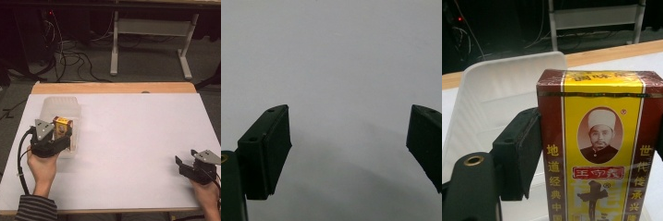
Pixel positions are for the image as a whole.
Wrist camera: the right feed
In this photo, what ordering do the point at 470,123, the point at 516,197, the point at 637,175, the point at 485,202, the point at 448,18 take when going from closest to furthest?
the point at 485,202 < the point at 516,197 < the point at 637,175 < the point at 470,123 < the point at 448,18

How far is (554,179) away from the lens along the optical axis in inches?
3.97

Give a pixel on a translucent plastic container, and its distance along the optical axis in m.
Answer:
[500,87], 0.286 m

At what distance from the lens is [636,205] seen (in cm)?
10.5

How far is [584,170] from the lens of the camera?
0.097 metres

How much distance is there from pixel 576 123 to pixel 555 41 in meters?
1.563

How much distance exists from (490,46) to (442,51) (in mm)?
441

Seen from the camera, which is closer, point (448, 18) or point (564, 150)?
point (564, 150)

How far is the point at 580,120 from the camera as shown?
0.087 metres

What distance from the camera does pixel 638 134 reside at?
86 mm

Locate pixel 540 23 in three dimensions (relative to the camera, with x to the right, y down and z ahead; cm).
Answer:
(-9.0, -71.9, 167.7)

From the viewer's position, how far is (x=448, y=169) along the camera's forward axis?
6.45 inches

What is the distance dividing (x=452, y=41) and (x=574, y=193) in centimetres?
148.7

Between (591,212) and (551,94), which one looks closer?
(551,94)

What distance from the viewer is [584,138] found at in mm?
90

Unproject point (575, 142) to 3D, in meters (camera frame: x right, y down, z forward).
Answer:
(0.011, 0.015, 0.091)

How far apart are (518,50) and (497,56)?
221 millimetres

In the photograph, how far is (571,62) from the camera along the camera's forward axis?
18.03 inches
